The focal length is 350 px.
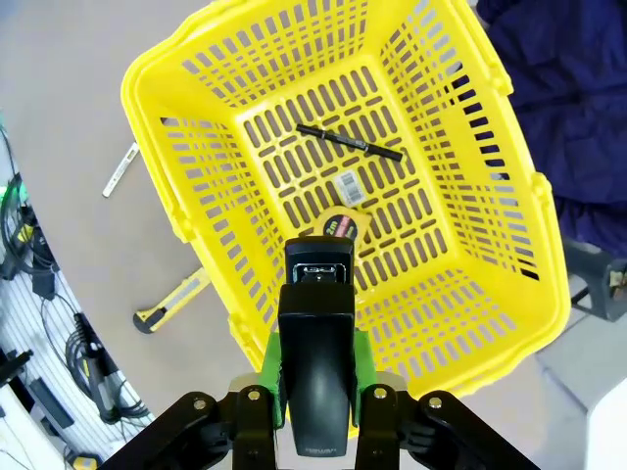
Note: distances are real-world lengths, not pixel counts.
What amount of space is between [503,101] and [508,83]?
0.052 feet

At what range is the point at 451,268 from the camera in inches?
16.24

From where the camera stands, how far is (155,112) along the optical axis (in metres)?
0.242

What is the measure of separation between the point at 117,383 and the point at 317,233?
588 mm

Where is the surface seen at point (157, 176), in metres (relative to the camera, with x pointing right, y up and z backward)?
(-0.110, 0.048, -0.230)

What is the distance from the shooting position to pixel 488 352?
0.272 meters

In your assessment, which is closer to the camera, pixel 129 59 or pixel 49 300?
pixel 129 59

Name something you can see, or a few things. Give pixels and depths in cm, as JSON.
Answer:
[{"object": "slim black pen", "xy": [350, 141], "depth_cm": 38.8}, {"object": "black stapler", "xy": [316, 357], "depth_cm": 11.5}]

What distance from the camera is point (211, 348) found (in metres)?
0.469

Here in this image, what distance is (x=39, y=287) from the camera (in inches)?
23.66

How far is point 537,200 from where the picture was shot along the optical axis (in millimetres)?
231

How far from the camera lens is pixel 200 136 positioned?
30.5cm

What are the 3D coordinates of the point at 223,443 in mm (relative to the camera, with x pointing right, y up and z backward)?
(-28, -60, -95)

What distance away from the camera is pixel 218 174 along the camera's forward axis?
311mm

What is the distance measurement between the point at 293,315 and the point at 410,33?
28.5 centimetres

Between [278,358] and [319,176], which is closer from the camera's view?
[278,358]

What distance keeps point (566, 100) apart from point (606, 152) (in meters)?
0.083

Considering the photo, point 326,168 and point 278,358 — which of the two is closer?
point 278,358
